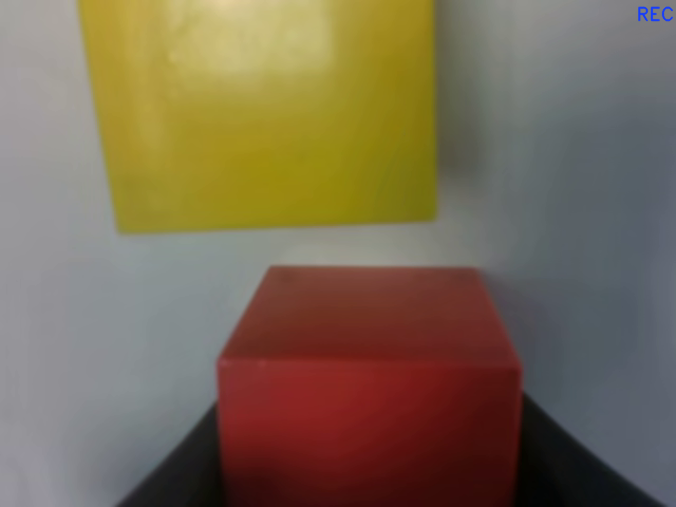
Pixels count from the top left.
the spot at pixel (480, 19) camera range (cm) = 10.3
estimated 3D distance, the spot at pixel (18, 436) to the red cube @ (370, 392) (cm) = 7.7
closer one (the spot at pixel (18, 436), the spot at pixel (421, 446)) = spot at pixel (421, 446)
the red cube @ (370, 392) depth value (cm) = 9.1
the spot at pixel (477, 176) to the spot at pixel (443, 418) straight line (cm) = 4.1
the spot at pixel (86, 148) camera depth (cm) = 11.1
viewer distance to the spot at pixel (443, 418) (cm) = 9.2
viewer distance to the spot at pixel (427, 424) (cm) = 9.3
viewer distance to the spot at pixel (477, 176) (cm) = 10.9
